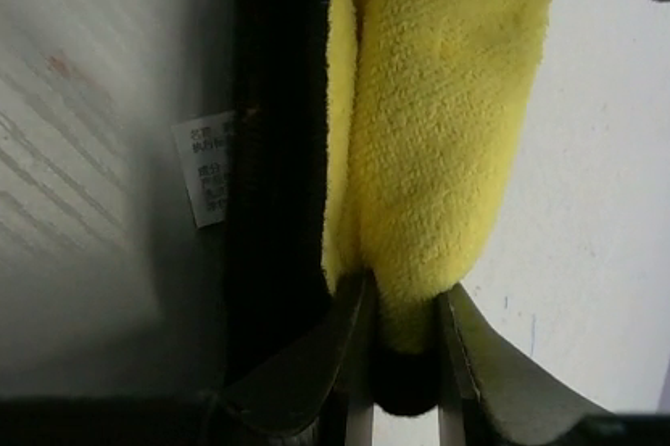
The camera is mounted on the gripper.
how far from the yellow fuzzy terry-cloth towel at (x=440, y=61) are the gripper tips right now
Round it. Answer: It measures 5 cm.
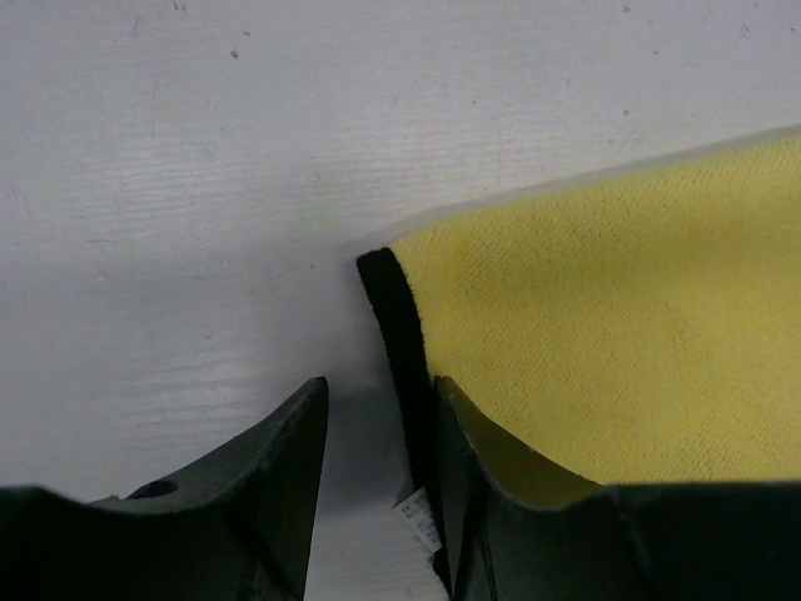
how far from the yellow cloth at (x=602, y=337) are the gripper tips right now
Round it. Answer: It measures 8 cm.
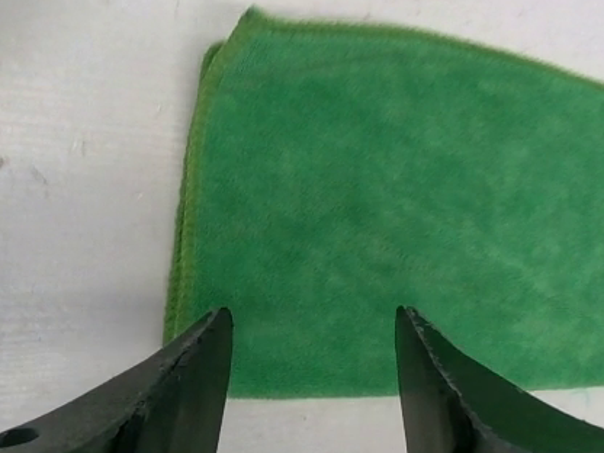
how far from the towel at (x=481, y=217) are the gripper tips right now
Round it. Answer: It measures 12 cm.
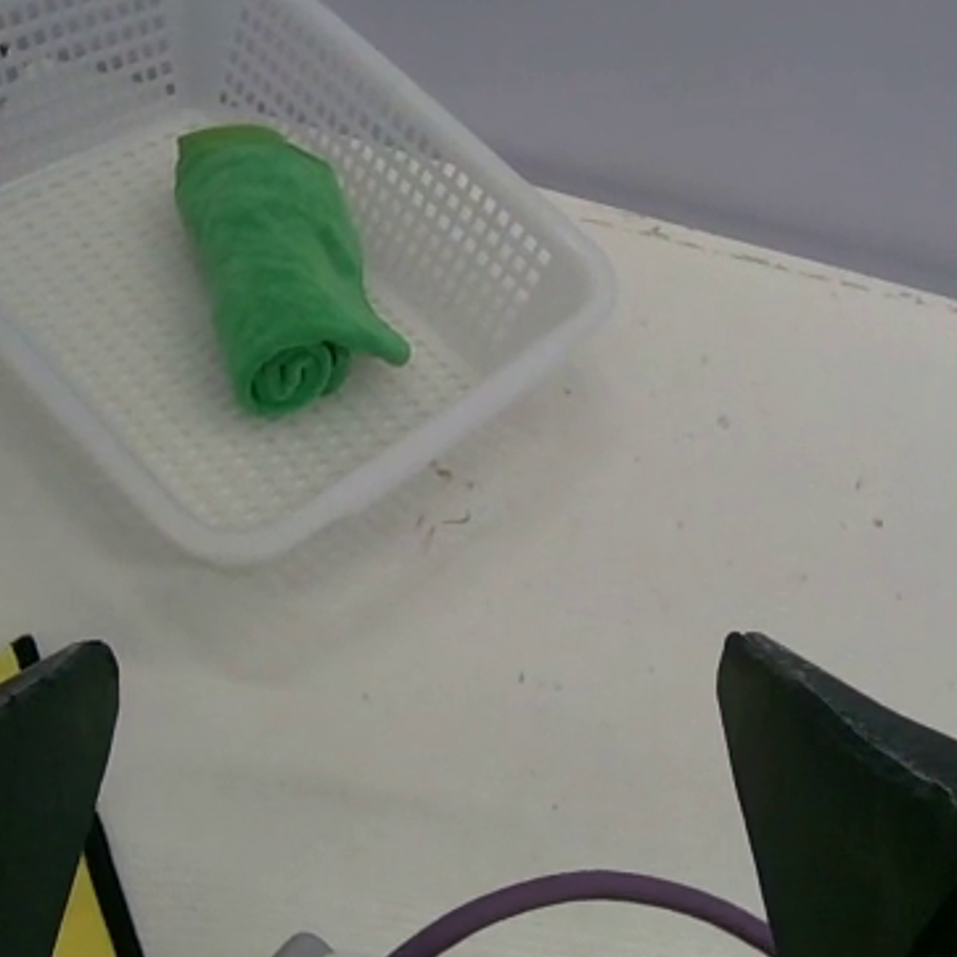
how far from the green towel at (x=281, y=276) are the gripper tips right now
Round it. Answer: It measures 39 cm.
